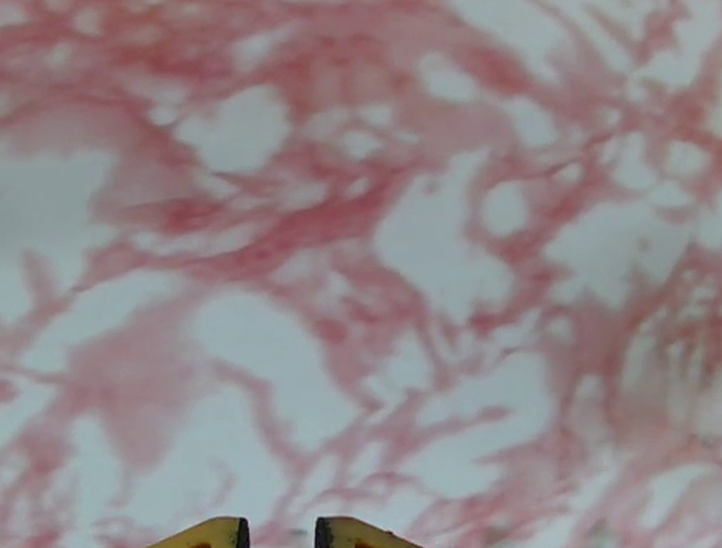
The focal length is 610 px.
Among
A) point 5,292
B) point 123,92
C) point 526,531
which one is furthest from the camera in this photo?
point 526,531

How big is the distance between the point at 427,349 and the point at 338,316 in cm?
4.4

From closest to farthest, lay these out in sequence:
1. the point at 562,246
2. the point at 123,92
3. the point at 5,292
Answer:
the point at 5,292
the point at 123,92
the point at 562,246

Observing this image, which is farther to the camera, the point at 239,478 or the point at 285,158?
the point at 285,158

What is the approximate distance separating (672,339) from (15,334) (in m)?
0.345

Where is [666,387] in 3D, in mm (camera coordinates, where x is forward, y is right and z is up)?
(319, 183, -68)

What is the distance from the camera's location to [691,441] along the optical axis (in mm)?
322

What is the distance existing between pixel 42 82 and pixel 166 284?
0.353ft

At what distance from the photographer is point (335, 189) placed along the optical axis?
26.9cm

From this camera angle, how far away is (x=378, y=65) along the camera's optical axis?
289 mm

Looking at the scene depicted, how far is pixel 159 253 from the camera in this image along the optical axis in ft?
0.779

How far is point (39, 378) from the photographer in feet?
0.697

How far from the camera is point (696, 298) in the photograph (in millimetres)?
341

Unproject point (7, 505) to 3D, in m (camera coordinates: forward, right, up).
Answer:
(0.198, -0.137, -0.096)

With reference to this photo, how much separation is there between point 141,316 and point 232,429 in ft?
0.192

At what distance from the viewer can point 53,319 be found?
0.716ft

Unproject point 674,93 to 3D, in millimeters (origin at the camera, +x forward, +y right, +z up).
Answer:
(371, 226, 122)

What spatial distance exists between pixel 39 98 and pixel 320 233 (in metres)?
0.139

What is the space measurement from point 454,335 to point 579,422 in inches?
3.48

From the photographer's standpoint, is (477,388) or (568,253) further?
(568,253)

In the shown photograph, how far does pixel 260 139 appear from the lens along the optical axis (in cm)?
26.1

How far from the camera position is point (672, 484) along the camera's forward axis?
312mm
